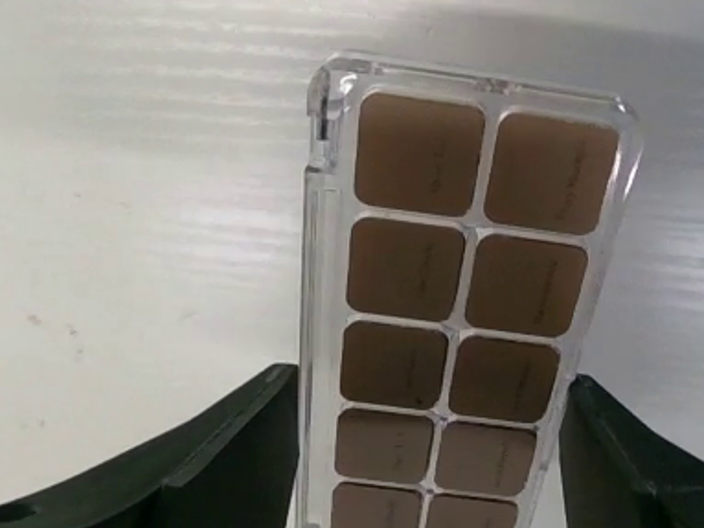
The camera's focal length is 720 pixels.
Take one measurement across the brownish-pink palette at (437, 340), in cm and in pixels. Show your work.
Real size: about 5.2 cm
Opposite edges: (302, 324), (575, 358)
Size in the image = sqrt((575 - 302)^2 + (358 - 324)^2) = 275 px
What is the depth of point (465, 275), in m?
0.128
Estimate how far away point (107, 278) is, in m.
0.208
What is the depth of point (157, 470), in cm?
8.9
